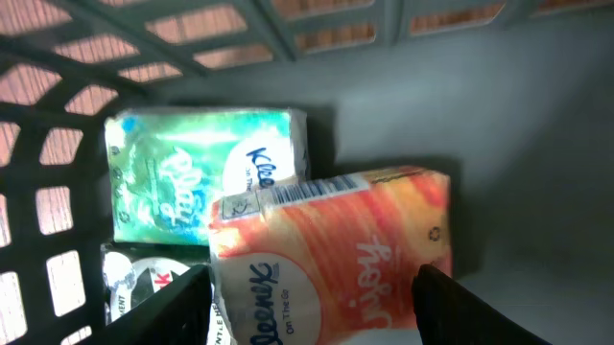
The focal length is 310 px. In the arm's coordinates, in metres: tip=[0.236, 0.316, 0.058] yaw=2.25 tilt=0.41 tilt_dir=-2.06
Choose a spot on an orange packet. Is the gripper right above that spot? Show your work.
Orange packet: pixel (324, 242)
Where the gripper would land: (305, 283)
Offset right in the picture ≈ 0.006 m
Offset up in the picture ≈ 0.016 m
Picture right, in the arm's axes = (cos(yaw), sin(yaw)) = (cos(2.25), sin(2.25)) = (-0.628, 0.778)
Picture up, in the arm's axes = (-sin(yaw), cos(yaw)) = (-0.778, -0.628)
Move = offset right · picture right + offset up · picture up = 0.006 · (-0.628, 0.778) + 0.016 · (-0.778, -0.628) = (-0.016, -0.005) m
Goal = tip + move = (0.236, 0.316) + (-0.016, -0.005) = (0.220, 0.311) m
Length of the move = √((-0.016)² + (-0.005)²) = 0.017 m
Lined up (within 0.02 m)? 0.017 < 0.02, so yes
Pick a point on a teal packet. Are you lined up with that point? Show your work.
Teal packet: pixel (193, 154)
Where the gripper would land: (305, 283)
Offset right in the picture ≈ -0.043 m
Offset up in the picture ≈ 0.039 m
Picture right, in the arm's axes = (cos(yaw), sin(yaw)) = (cos(2.25), sin(2.25)) = (-0.628, 0.778)
Picture up, in the arm's axes = (-sin(yaw), cos(yaw)) = (-0.778, -0.628)
Move = offset right · picture right + offset up · picture up = -0.043 · (-0.628, 0.778) + 0.039 · (-0.778, -0.628) = (-0.003, -0.058) m
Goal = tip + move = (0.236, 0.316) + (-0.003, -0.058) = (0.233, 0.258) m
Length of the move = √((-0.003)² + (-0.058)²) = 0.058 m
Lined up (within 0.02 m)? 0.058 ≥ 0.02, so no
